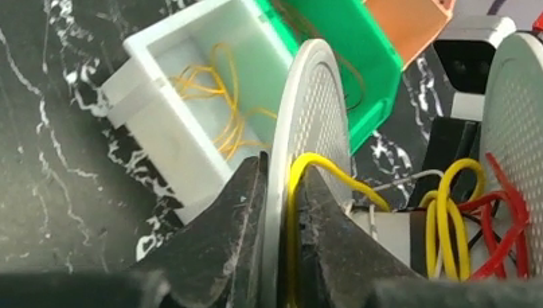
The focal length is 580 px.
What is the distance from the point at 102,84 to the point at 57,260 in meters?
0.131

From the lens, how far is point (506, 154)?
159 mm

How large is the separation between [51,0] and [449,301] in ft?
1.477

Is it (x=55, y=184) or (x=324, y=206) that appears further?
(x=55, y=184)

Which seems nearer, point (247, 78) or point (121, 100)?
point (121, 100)

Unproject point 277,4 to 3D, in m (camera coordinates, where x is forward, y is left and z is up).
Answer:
(0.565, -0.007, 0.148)

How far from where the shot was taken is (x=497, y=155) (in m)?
0.166

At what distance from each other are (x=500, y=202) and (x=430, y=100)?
1.803 ft

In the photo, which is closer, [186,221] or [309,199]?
[309,199]

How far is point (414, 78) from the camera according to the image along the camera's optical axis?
0.682m

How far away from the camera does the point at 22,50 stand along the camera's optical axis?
0.406 meters

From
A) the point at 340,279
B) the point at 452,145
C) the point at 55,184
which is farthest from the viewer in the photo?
the point at 55,184

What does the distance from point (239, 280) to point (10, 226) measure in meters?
0.337

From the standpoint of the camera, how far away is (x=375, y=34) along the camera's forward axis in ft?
1.749

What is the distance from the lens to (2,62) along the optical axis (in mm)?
396

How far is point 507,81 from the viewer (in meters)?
0.157

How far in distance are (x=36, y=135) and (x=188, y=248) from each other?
342 mm

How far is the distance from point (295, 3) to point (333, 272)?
1.679 ft

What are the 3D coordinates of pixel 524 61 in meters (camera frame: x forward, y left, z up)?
(0.141, -0.063, 0.023)

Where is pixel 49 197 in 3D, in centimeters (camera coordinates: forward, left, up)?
(39.2, 14.6, -2.8)

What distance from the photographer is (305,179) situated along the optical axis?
0.416ft

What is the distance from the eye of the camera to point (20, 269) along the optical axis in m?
0.370

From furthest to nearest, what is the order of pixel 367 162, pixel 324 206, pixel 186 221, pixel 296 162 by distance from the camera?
pixel 367 162 → pixel 186 221 → pixel 296 162 → pixel 324 206
